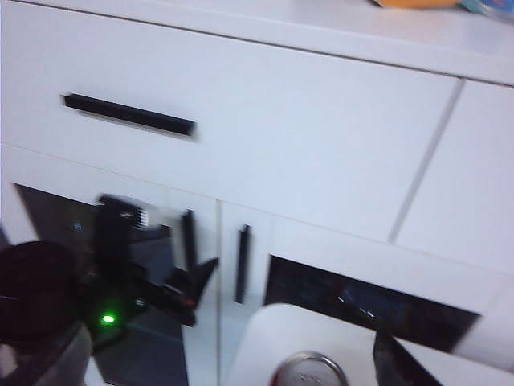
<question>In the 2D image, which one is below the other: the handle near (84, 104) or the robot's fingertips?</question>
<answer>The robot's fingertips.</answer>
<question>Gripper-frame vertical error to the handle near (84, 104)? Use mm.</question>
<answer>42 mm down.</answer>
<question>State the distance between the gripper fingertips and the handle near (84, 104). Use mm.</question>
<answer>Roughly 364 mm.</answer>
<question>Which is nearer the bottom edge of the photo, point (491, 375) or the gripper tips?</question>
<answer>Point (491, 375).</answer>
